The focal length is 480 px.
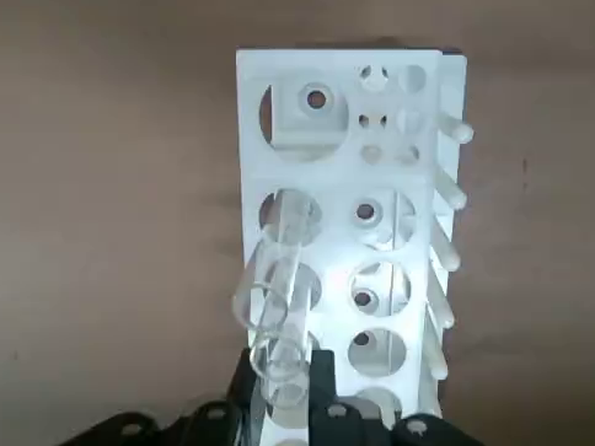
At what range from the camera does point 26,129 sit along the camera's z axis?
0.267 metres

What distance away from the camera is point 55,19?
0.807 feet

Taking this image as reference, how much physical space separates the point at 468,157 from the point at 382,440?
18.5cm

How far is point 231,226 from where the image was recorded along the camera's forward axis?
0.276m

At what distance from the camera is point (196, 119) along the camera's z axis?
25.7cm

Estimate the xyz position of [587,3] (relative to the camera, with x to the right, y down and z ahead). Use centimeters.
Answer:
(14.3, -10.9, 22.4)

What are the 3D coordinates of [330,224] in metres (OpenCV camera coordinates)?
(0.012, 0.000, 0.174)

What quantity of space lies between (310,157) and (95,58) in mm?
153

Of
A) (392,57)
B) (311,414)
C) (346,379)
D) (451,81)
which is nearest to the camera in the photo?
(311,414)

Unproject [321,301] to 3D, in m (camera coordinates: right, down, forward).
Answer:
(0.009, 0.030, 0.184)

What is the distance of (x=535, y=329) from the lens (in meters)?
0.284

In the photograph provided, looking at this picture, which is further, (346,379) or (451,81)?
(451,81)

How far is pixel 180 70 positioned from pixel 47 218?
0.119m

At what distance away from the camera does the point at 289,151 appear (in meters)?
0.169

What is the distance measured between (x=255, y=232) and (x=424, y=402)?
3.98 inches

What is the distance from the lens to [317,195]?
0.559ft

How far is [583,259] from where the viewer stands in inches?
10.53

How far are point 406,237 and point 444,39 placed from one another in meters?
0.120

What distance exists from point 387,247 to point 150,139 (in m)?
0.154

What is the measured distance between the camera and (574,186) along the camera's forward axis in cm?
25.4

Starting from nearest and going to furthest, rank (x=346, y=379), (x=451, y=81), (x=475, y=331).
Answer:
(x=346, y=379)
(x=451, y=81)
(x=475, y=331)

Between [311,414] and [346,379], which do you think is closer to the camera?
[311,414]

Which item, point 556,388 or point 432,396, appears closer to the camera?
point 432,396
